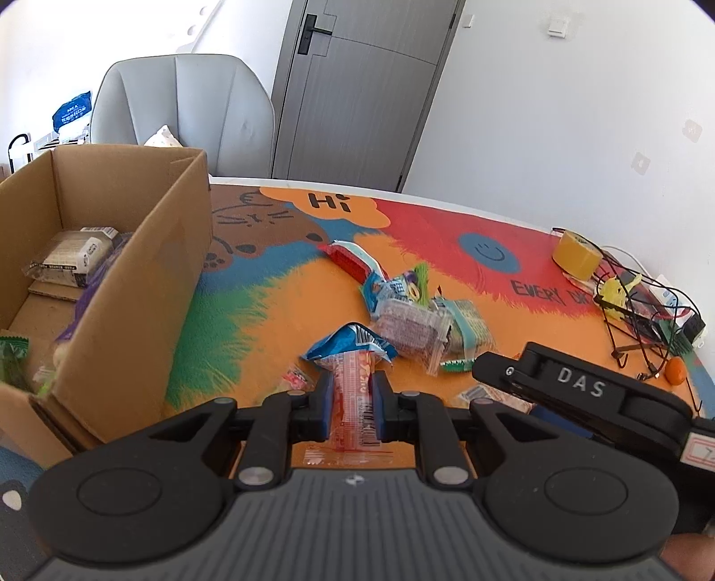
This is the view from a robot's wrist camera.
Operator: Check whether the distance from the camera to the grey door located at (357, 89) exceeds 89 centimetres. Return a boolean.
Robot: True
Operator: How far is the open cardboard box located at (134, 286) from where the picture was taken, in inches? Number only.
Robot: 4.5
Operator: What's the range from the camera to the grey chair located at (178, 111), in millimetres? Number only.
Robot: 620
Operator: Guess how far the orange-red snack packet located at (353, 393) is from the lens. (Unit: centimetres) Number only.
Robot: 13.4
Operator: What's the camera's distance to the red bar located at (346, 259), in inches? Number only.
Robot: 11.6
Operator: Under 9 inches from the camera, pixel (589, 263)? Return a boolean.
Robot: False
